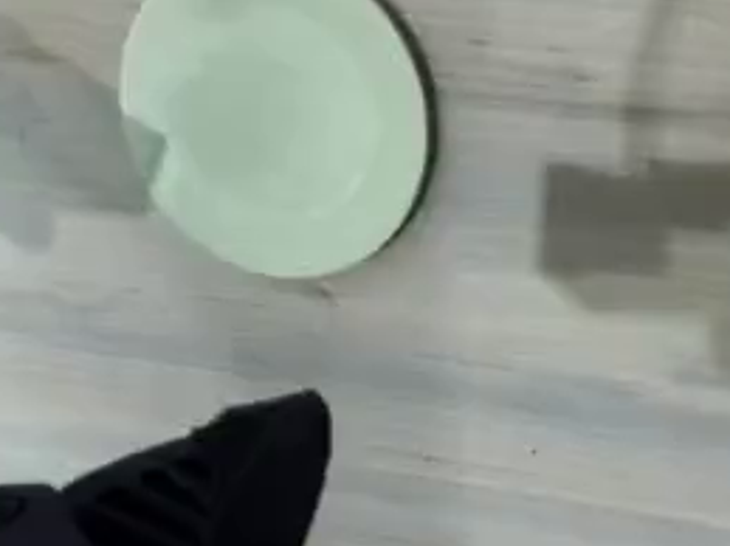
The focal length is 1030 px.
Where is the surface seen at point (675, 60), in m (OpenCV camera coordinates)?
(0.099, -0.069, 0.323)

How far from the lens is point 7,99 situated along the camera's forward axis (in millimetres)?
425

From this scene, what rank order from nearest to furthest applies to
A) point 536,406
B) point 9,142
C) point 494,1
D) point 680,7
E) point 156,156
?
point 680,7 → point 494,1 → point 536,406 → point 156,156 → point 9,142

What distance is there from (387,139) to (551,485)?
14.3 cm

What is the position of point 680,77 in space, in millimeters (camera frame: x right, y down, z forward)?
(101, -63, 324)

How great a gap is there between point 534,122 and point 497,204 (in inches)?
1.24

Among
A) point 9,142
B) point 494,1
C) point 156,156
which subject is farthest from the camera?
point 9,142

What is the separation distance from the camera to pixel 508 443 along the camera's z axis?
0.39 metres

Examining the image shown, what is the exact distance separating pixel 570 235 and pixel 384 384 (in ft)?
0.32

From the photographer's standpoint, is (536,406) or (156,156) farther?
(156,156)

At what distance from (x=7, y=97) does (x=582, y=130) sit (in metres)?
0.22

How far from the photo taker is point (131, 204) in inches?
16.47

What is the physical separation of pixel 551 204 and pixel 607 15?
6.5 cm

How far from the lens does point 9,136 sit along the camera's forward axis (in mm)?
430

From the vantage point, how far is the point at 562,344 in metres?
0.37

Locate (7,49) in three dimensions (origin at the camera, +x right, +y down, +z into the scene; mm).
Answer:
(-128, -82, 418)

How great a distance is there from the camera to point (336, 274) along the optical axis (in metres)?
0.39

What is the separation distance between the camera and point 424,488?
40.6cm

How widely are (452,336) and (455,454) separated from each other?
0.05 metres

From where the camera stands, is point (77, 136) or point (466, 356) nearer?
point (466, 356)

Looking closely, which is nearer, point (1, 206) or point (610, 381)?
point (610, 381)

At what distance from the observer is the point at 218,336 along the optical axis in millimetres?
421

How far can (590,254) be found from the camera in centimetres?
35.3
